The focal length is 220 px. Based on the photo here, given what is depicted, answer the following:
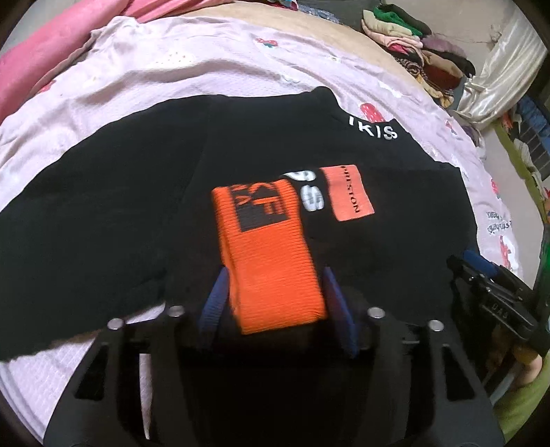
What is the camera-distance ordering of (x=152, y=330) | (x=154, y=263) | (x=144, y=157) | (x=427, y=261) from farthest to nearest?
1. (x=427, y=261)
2. (x=144, y=157)
3. (x=154, y=263)
4. (x=152, y=330)

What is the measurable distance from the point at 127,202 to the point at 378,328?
14.3 cm

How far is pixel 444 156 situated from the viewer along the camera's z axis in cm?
31.6

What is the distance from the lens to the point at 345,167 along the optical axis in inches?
6.80

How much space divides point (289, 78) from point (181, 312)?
0.274 m

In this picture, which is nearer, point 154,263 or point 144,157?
point 154,263

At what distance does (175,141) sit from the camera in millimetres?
133

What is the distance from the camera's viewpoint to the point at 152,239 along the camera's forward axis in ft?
0.325

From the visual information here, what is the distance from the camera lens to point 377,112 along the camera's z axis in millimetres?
281

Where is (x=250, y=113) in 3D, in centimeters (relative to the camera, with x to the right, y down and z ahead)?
(-2.2, -9.5, 16.8)

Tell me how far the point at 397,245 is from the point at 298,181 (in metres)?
0.098

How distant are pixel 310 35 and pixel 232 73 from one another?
0.585 meters

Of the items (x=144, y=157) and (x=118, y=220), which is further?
(x=144, y=157)

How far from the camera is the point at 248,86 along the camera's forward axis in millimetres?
200

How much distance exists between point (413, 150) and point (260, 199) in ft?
0.821

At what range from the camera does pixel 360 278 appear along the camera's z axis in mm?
134

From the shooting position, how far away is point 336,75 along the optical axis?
0.307 meters

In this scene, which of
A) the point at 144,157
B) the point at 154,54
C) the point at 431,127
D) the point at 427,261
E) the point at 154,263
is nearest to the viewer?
the point at 154,263

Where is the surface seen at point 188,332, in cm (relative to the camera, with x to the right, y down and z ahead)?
(-3.2, 4.0, 6.7)

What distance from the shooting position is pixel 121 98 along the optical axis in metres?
0.143

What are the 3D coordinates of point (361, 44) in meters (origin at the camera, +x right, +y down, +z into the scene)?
(0.453, -0.927, 0.752)

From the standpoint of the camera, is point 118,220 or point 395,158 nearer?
point 118,220

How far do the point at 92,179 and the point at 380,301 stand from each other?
0.220 m
